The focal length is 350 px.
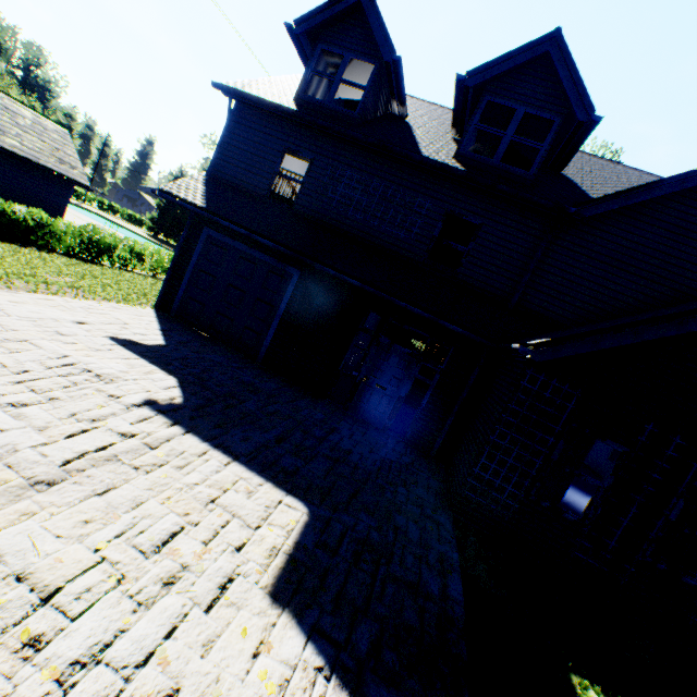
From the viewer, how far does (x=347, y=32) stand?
32.1 ft

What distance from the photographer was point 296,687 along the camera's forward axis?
2830 mm

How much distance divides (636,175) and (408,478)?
1282 centimetres

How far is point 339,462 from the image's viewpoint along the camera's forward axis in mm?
6582

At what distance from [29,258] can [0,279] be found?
18.1 ft

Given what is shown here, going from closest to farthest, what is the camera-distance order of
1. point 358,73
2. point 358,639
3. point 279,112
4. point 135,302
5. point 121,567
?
point 121,567, point 358,639, point 279,112, point 135,302, point 358,73

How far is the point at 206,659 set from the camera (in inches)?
108

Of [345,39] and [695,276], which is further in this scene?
[345,39]

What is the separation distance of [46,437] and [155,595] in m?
2.42

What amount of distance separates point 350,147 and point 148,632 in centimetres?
1051

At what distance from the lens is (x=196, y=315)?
1092 centimetres

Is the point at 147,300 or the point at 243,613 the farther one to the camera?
the point at 147,300

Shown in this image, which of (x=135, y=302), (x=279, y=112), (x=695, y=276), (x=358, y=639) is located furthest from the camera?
(x=135, y=302)

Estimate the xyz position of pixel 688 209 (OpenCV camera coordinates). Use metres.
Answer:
(7.66, -3.13, 7.84)

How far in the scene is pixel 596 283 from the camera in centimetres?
830

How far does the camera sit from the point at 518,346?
5.75 metres

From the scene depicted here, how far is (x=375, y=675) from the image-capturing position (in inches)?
125

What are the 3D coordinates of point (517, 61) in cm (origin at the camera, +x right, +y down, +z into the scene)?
(404, -684, 831)

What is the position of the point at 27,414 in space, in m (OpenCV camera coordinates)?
(-3.96, 0.81, 4.30)

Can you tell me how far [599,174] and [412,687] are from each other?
13.6 meters

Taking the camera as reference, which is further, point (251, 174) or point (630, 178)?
point (630, 178)

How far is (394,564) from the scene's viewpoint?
14.8ft

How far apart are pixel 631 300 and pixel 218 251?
1106cm
